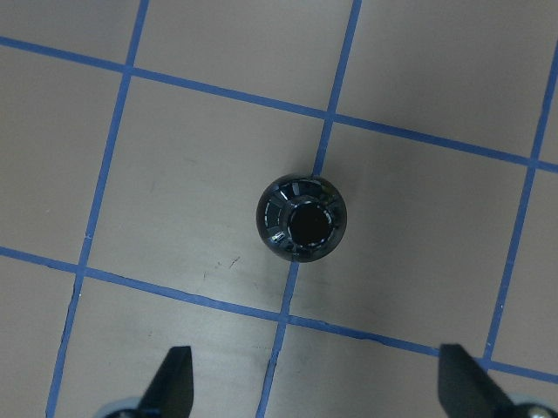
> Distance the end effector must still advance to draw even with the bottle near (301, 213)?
6.6 centimetres
